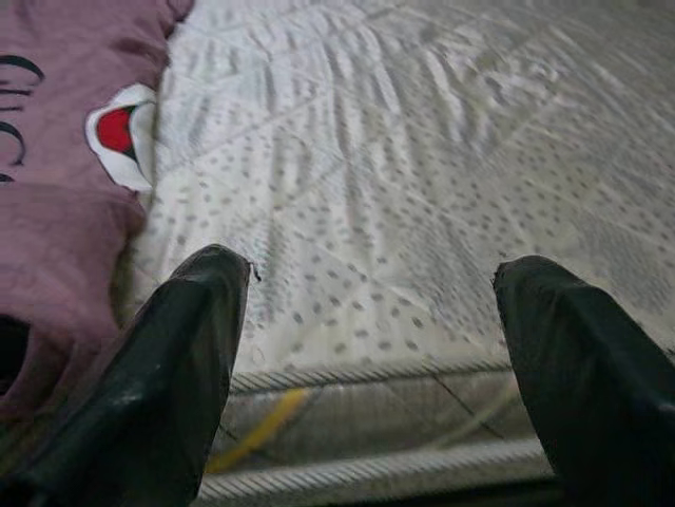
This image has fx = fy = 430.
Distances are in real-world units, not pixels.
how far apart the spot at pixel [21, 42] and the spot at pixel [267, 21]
Approx. 298 mm.
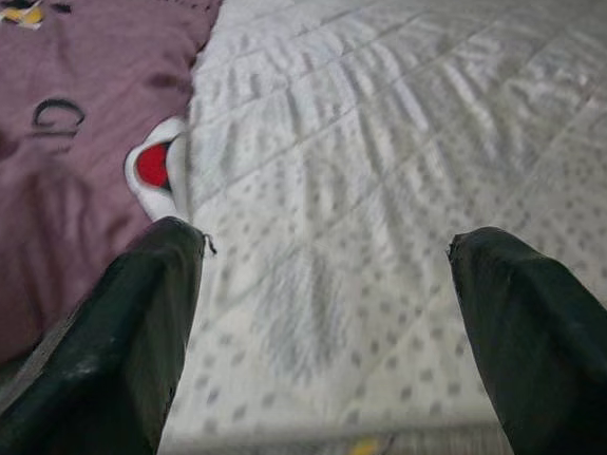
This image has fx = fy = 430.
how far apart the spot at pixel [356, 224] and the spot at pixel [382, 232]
Approx. 22 mm.
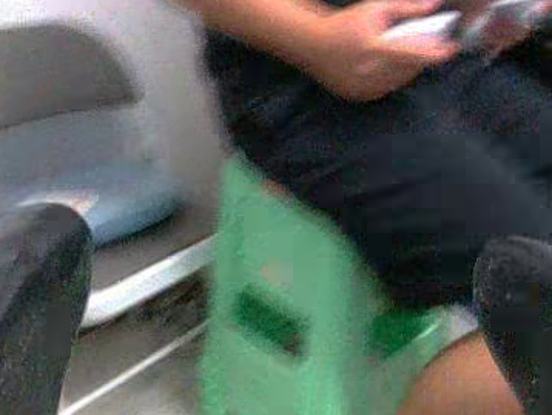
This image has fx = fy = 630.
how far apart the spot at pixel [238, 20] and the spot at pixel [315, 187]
Approx. 201 mm.
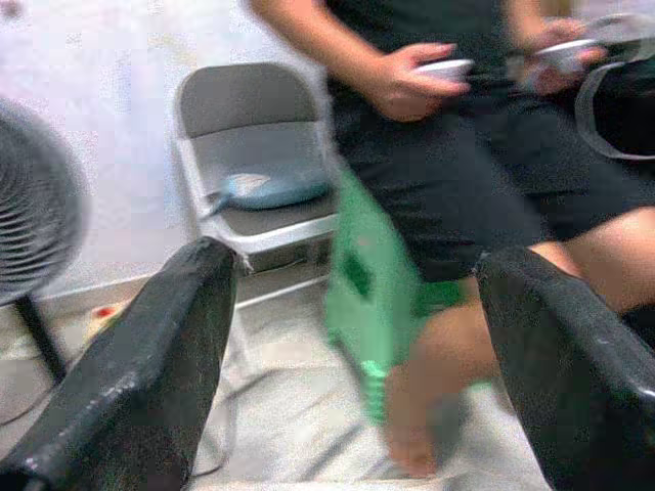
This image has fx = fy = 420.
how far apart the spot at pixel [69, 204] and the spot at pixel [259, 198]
Approx. 506 mm.
